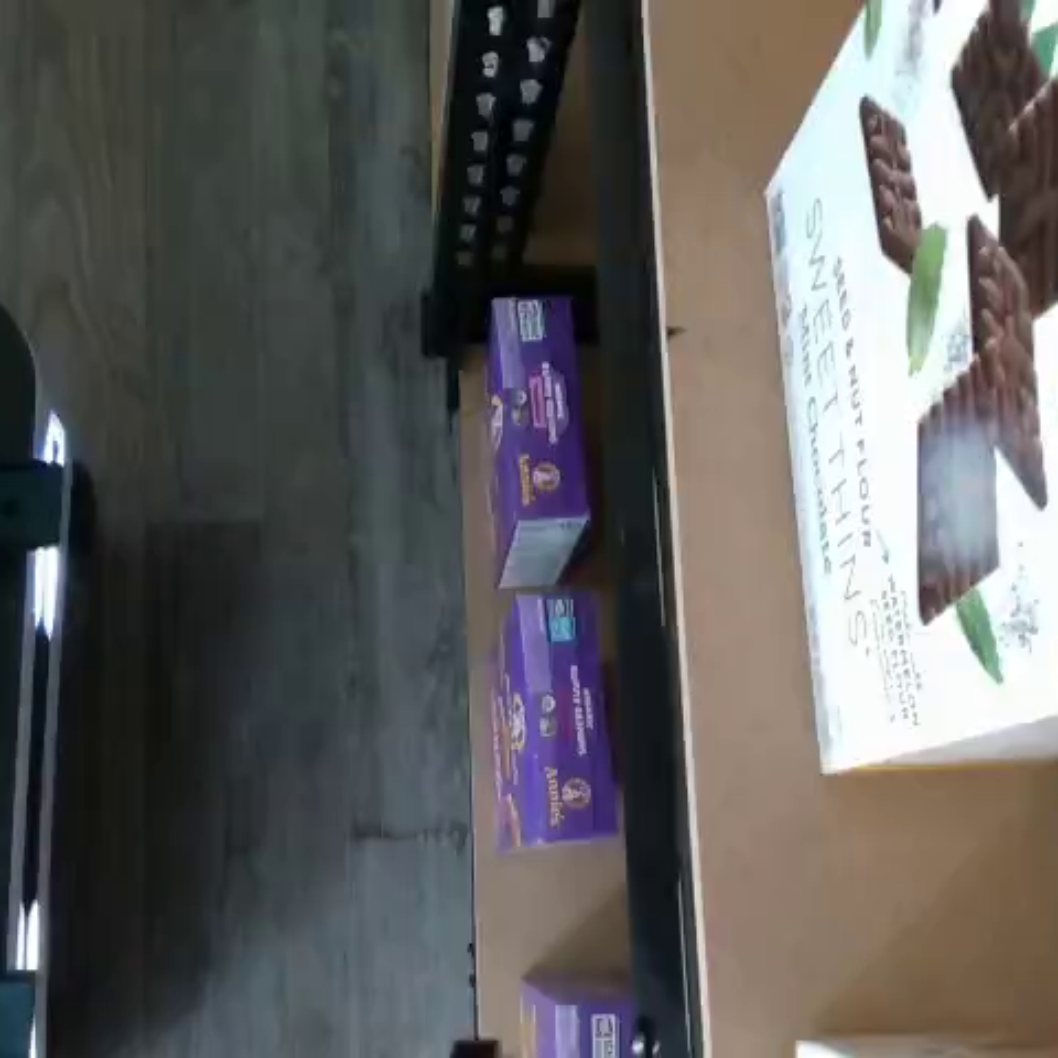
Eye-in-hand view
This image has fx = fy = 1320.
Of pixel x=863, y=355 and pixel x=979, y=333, pixel x=863, y=355 is lower.
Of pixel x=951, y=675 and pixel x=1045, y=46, pixel x=1045, y=46 is higher.
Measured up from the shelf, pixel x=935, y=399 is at 3.3 inches.
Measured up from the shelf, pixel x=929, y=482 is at 3.1 inches.
